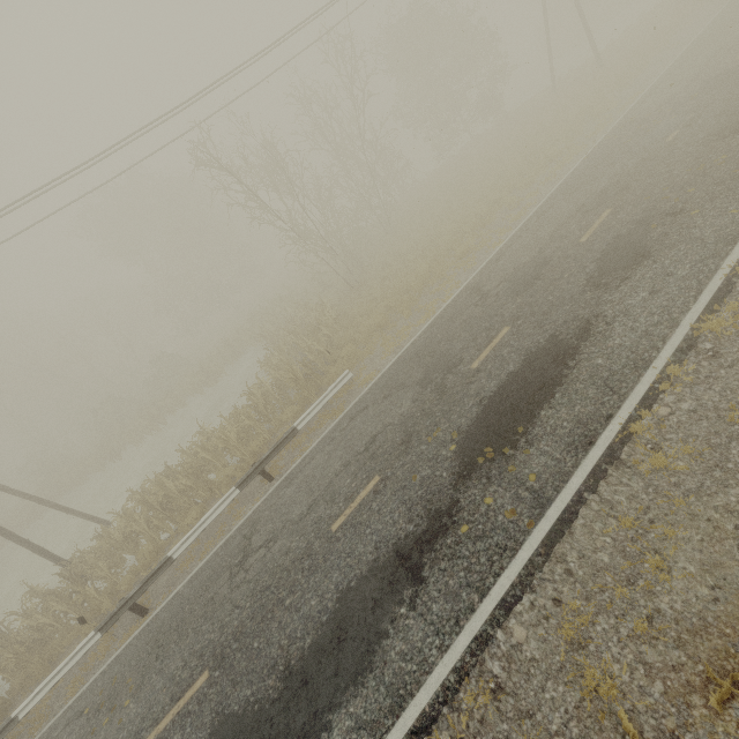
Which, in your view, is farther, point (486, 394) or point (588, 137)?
point (588, 137)

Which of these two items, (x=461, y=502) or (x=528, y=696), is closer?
(x=528, y=696)

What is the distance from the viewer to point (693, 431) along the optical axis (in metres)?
5.49

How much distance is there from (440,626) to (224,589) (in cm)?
597

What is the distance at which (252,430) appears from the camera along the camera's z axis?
15273mm

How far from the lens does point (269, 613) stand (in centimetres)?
752

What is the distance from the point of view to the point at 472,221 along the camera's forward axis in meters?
17.4

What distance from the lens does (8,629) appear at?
1381 centimetres

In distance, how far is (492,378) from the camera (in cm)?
861

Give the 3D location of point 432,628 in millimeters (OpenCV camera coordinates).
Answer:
(941, 3875, 5523)

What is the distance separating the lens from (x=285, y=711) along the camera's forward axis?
5.90 m

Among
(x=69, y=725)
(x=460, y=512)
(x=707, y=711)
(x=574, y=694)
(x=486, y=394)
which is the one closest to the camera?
(x=707, y=711)

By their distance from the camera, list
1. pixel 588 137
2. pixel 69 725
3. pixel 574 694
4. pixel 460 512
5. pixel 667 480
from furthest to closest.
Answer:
pixel 588 137, pixel 69 725, pixel 460 512, pixel 667 480, pixel 574 694

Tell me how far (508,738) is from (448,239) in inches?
644

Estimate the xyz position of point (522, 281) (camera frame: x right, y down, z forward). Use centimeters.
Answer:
(451, -261, 1090)

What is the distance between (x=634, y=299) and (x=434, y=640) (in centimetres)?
751

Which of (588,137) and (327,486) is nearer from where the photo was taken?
(327,486)
